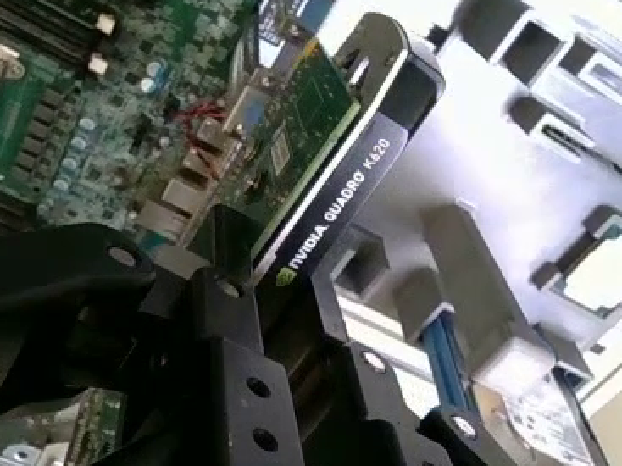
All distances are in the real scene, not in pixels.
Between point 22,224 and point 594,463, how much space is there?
35.6 cm

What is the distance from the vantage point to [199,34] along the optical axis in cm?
34.4

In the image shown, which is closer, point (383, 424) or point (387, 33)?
point (383, 424)

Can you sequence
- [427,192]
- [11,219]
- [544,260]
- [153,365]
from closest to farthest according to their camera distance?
1. [153,365]
2. [11,219]
3. [427,192]
4. [544,260]

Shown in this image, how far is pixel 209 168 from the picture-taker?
0.36 meters

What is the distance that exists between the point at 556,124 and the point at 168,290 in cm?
31.1

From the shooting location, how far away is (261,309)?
13.4 cm

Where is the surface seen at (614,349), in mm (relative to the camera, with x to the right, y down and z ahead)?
(215, 84, 496)

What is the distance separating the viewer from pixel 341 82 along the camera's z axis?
13.7 centimetres

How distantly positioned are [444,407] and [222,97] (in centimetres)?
26.3

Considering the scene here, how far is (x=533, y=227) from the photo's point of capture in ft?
1.42

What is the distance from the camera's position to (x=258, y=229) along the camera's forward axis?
134 millimetres

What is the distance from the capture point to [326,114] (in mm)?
134

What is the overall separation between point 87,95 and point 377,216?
0.607ft

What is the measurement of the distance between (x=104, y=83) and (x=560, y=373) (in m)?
0.34

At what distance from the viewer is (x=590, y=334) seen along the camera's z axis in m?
0.48

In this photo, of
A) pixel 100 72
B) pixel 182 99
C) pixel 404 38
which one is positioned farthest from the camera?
pixel 182 99

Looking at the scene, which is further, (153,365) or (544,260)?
(544,260)

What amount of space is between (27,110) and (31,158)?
0.085 feet

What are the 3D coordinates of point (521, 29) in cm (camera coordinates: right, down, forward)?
(9.8, -9.6, 33.7)

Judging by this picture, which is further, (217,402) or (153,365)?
(153,365)

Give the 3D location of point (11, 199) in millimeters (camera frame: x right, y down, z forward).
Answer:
(-175, -20, 377)

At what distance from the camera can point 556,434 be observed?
0.38m
